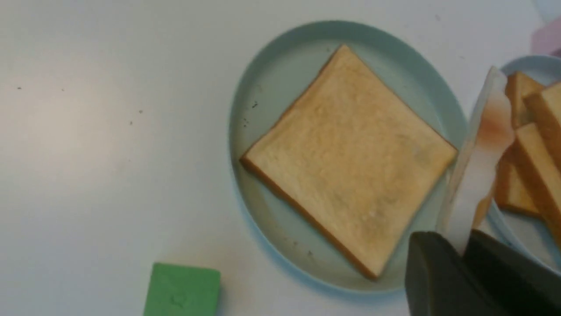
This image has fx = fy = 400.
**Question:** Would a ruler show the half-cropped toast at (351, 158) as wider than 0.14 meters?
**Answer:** no

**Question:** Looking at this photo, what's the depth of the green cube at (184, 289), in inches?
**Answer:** Looks like 8 inches.

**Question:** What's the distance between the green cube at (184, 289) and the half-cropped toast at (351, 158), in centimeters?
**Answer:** It comes to 13 centimeters.

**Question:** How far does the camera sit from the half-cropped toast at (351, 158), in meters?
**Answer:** It's 0.26 meters away.

